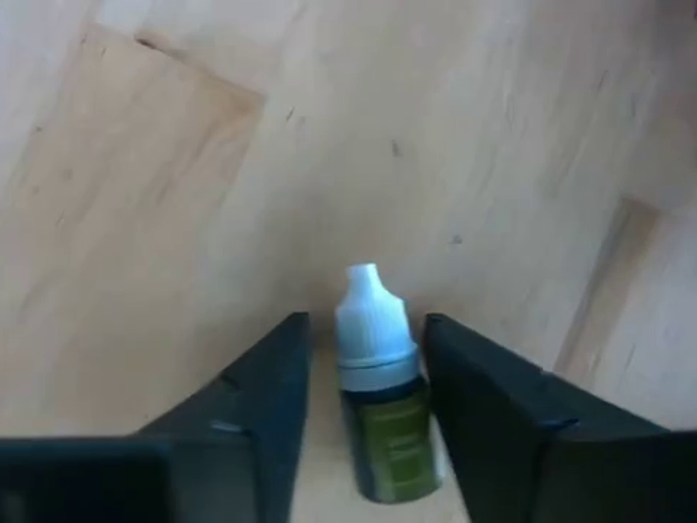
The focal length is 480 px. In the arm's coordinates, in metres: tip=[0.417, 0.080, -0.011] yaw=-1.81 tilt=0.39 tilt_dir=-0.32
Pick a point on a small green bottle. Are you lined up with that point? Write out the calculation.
Small green bottle: at (381, 385)
Going straight down, the gripper lands at: (377, 341)
Offset right in the image ≈ -0.002 m
Offset up in the image ≈ -0.006 m
Image right, in the arm's axes = (cos(yaw), sin(yaw)) = (cos(-1.81), sin(-1.81)) = (-0.237, -0.972)
Image up, in the arm's axes = (-sin(yaw), cos(yaw)) = (0.972, -0.237)
Move = offset right · image right + offset up · image up = -0.002 · (-0.237, -0.972) + (-0.006) · (0.972, -0.237) = (-0.005, 0.003) m
Goal = tip + move = (0.417, 0.080) + (-0.005, 0.003) = (0.412, 0.083) m
Length of the move = √((-0.005)² + 0.003²) = 0.006 m
Lined up (within 0.02 m)? 0.006 < 0.02, so yes
